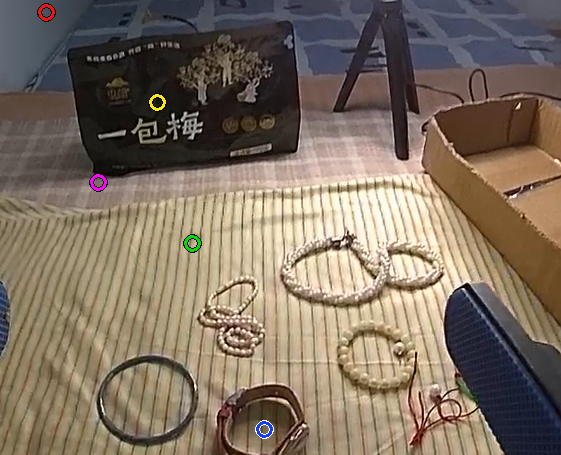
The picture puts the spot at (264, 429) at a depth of 0.346m.
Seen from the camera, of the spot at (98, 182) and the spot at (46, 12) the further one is the spot at (46, 12).
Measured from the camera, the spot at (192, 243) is 0.483m away.
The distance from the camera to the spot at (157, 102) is 0.537m.
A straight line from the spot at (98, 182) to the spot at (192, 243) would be 0.149m long.
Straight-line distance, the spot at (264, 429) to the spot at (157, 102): 0.347m.
